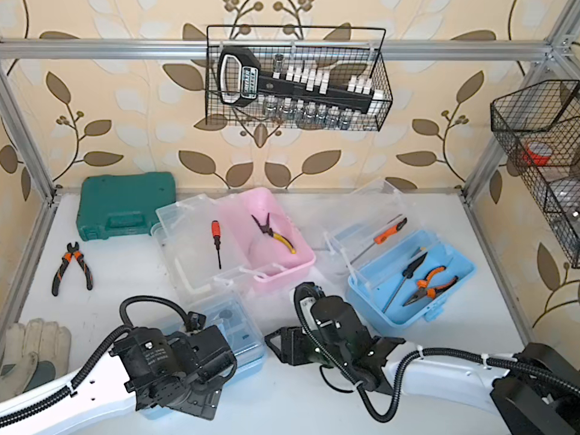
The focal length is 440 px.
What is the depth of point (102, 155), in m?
1.171
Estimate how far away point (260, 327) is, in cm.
83.9
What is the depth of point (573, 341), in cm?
89.2
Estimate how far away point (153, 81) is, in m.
1.010
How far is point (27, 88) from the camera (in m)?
1.026
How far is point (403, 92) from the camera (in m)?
1.026
